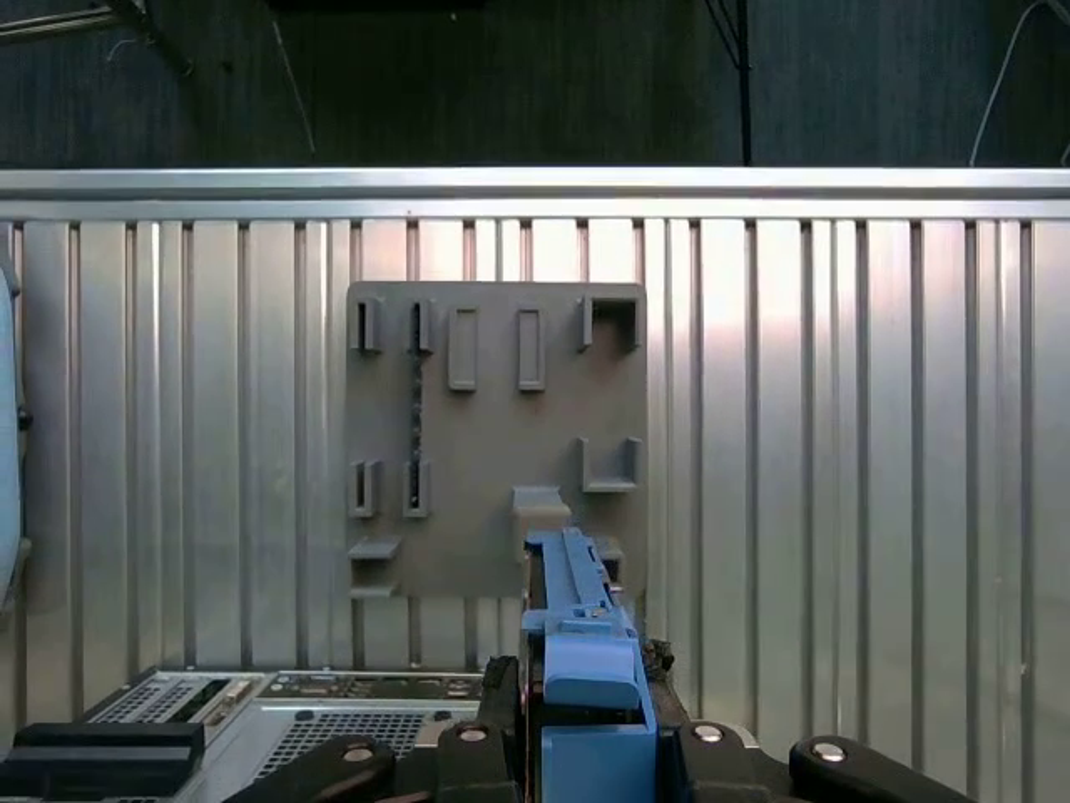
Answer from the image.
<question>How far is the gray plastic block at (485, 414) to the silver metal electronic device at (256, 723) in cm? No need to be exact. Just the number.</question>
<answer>23</answer>
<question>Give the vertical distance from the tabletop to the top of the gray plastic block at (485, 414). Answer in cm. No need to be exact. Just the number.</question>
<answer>5</answer>
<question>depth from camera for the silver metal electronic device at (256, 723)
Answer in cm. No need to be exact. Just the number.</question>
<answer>38</answer>
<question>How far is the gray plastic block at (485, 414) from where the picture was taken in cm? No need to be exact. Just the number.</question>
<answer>45</answer>
